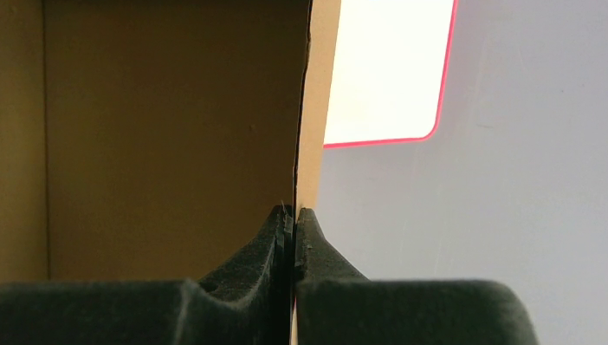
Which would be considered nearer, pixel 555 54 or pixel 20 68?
pixel 20 68

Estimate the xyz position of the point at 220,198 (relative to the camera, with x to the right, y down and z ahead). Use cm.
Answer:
(-4.2, 1.3, 19.0)

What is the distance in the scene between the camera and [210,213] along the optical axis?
193 millimetres

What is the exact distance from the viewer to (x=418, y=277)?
0.636 meters

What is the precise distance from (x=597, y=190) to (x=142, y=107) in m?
0.561

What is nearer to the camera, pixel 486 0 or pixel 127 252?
pixel 127 252

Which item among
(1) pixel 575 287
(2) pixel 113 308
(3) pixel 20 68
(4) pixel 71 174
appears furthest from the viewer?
(1) pixel 575 287

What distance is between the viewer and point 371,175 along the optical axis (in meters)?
0.610

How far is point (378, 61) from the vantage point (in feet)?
1.459

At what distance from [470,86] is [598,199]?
22.6 cm

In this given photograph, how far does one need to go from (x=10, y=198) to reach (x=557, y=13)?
57.6cm

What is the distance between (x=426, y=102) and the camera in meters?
0.492

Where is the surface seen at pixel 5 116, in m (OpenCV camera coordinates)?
(-0.151, -0.028, 0.190)

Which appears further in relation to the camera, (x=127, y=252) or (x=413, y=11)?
(x=413, y=11)

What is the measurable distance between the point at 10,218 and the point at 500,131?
0.546 meters

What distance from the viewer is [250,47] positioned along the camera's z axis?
174mm

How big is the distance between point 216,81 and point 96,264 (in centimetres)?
12.8

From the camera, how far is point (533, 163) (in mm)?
513

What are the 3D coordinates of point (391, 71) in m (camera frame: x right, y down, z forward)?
(0.107, -0.124, 0.457)

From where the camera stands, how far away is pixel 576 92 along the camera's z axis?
1.536 feet

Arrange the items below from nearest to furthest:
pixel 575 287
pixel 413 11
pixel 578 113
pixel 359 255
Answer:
pixel 413 11 → pixel 578 113 → pixel 575 287 → pixel 359 255

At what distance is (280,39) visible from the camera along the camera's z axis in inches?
6.61

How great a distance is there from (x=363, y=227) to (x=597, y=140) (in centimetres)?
35.2
